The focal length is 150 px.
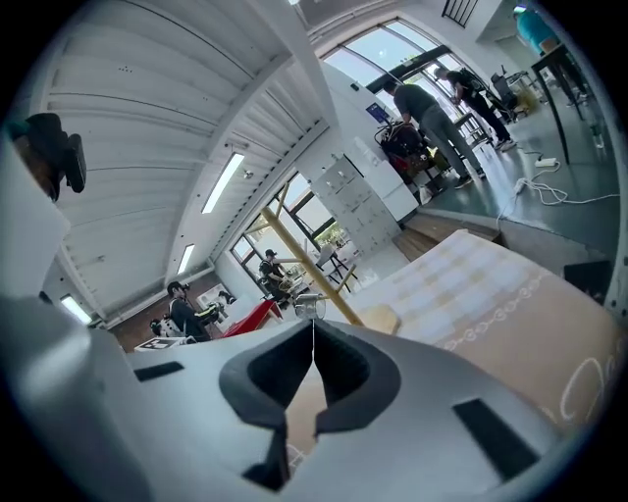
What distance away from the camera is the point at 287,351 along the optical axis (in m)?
0.079

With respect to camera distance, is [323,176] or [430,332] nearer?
[430,332]

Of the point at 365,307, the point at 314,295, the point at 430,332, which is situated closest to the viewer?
the point at 430,332

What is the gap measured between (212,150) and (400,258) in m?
2.960

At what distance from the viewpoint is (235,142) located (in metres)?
1.843

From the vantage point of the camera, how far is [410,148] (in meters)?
1.889

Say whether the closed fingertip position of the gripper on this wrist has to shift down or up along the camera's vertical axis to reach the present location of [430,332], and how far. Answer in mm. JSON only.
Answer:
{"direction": "down", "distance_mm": 86}

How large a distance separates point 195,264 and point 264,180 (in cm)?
325.1

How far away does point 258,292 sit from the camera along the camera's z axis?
420.1 centimetres

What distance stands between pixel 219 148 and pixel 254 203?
2107 mm

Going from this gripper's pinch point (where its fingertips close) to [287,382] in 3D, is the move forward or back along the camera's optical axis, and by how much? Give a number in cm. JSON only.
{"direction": "back", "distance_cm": 3.2}

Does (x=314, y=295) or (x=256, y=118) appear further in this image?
(x=256, y=118)

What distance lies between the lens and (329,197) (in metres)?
2.752

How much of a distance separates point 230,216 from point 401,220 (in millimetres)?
4024

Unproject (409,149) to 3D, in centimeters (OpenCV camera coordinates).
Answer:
(159.4, -162.2, 190.7)

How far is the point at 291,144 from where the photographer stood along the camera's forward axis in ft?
9.317

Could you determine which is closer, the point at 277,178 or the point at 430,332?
the point at 430,332

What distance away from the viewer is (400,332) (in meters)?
0.229

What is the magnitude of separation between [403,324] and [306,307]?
19.7 centimetres

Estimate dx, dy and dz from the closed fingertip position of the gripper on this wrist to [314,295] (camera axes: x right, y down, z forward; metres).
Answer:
(0.011, 0.048, 0.198)

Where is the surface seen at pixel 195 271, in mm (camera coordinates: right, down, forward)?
(-3514, 693, 3766)

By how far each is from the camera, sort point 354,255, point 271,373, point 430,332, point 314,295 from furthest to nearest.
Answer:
1. point 354,255
2. point 314,295
3. point 430,332
4. point 271,373

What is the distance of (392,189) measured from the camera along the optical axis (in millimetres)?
2318

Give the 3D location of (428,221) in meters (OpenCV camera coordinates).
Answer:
(1.598, -0.374, 1.725)

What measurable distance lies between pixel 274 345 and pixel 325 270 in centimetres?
257.8

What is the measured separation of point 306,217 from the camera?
3.771 m

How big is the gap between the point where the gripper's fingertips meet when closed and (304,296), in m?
0.212
